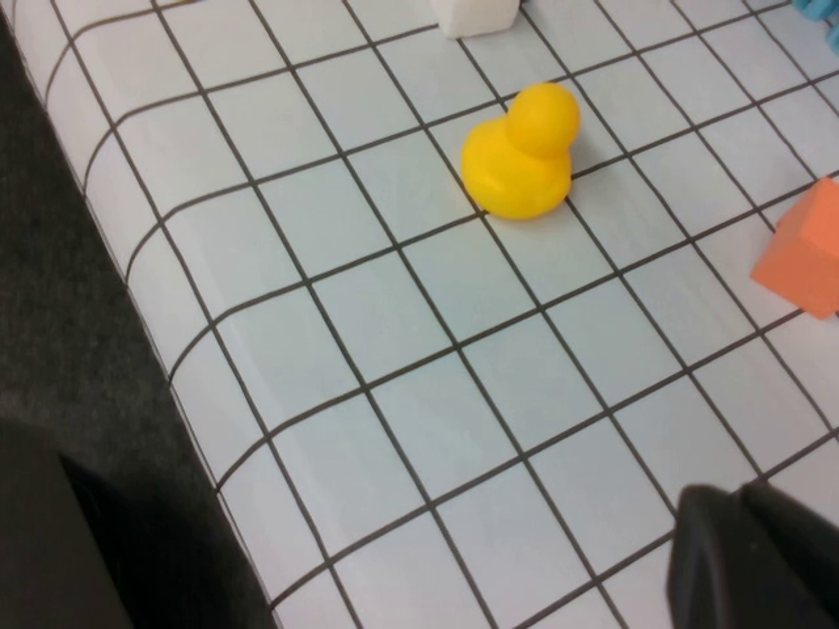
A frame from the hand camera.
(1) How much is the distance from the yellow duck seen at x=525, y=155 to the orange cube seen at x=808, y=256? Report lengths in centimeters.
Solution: ~14.4 centimeters
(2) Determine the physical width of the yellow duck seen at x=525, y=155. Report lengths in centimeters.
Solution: About 5.3 centimeters.
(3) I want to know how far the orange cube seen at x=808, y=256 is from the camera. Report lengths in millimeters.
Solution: Depth: 382 millimeters.
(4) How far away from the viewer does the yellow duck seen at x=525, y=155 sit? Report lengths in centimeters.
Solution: Around 38.0 centimeters.
